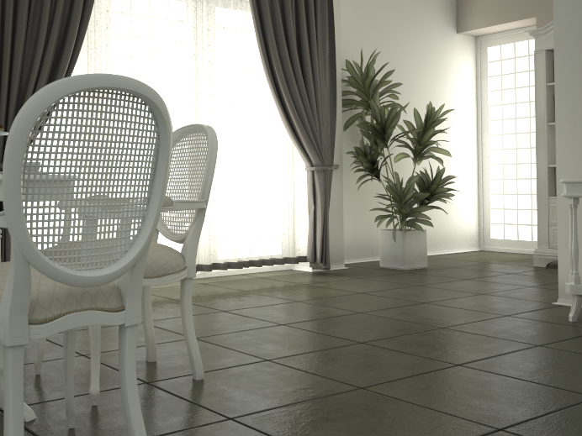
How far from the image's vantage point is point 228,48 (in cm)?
612

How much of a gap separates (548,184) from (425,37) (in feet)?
7.25

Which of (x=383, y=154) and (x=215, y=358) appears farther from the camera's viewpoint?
(x=383, y=154)

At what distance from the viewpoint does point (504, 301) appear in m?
5.08

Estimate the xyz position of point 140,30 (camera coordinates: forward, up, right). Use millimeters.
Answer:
(5516, 1426, -1147)

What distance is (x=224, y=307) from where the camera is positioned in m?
4.84

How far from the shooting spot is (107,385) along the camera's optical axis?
2949 millimetres

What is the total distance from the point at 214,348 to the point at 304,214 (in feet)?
10.3

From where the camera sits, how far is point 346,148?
7458mm

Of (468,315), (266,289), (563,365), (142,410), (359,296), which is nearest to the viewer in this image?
(142,410)

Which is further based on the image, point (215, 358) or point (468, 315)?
point (468, 315)

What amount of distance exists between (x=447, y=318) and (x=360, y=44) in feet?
12.9

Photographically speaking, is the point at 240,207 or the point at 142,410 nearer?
the point at 142,410

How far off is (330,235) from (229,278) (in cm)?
113

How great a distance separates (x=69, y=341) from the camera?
7.82 ft

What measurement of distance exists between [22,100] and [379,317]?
272cm

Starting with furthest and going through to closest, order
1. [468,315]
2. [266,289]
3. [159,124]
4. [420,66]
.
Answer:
[420,66]
[266,289]
[468,315]
[159,124]

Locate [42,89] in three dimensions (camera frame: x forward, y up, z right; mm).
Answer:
(1641, 292, -564)

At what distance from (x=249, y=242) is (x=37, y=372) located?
3255 mm

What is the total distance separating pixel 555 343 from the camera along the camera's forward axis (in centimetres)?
376

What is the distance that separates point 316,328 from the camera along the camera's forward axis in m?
4.11

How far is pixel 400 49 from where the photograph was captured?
7.93 metres

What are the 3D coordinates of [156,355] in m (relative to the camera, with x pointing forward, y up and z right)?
(3.46, -0.64, -0.62)
